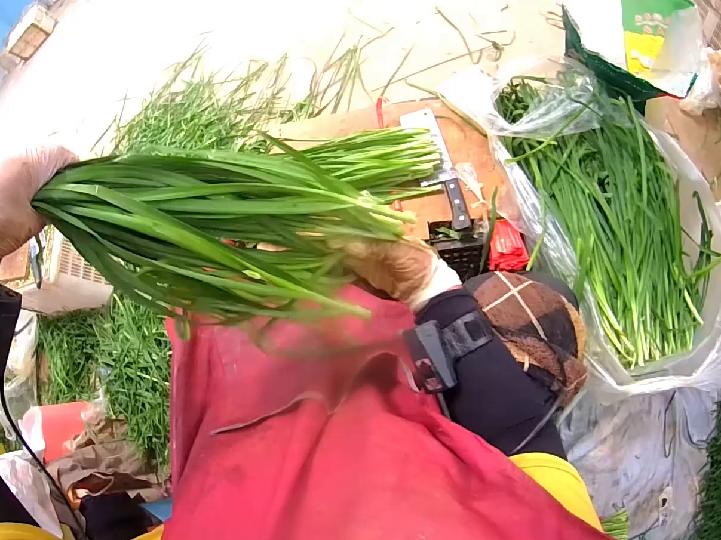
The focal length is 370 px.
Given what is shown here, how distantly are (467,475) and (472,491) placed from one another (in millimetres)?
22

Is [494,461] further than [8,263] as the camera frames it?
No

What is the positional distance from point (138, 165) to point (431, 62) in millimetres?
1087

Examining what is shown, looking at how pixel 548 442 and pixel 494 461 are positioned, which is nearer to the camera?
pixel 494 461

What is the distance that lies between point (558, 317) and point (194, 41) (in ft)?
6.275

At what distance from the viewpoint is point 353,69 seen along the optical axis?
1110 mm

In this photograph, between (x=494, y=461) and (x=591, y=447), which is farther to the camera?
(x=591, y=447)

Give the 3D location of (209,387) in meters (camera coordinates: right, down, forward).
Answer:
(-0.196, 0.155, 0.435)

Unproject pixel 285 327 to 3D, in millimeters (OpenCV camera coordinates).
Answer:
(-94, 73, 452)

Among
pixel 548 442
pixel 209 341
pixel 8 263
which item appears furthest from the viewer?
pixel 8 263

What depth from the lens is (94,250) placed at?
0.230 metres

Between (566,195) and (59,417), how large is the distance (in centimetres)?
148.7

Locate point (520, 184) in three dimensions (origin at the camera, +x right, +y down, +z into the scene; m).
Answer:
(0.264, -0.139, 0.555)

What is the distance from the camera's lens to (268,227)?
0.304 m

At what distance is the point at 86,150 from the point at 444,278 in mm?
1851

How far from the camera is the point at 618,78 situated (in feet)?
1.602

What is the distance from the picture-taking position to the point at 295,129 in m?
0.748

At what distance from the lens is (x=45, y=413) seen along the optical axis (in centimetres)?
78.3

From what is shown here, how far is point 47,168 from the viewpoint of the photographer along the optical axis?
193mm

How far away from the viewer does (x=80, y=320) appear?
103.1 cm

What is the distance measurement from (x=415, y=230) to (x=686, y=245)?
1.712 ft

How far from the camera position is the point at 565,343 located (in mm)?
398

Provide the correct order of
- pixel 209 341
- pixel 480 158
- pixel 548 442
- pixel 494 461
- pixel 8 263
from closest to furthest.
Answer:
1. pixel 494 461
2. pixel 548 442
3. pixel 209 341
4. pixel 480 158
5. pixel 8 263
